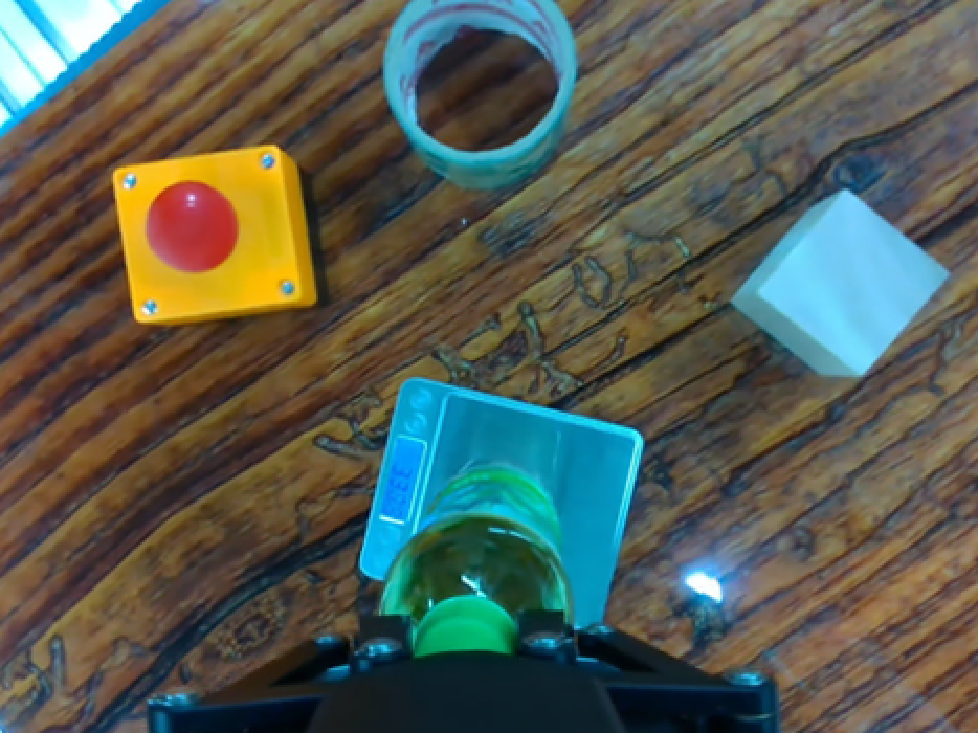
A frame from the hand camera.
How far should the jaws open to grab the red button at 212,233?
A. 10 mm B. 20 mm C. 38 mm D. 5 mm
C. 38 mm

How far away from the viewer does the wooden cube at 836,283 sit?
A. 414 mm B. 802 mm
A. 414 mm

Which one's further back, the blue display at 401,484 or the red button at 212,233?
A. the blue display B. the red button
A. the blue display

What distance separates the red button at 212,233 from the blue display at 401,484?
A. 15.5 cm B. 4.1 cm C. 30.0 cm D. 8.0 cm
A. 15.5 cm

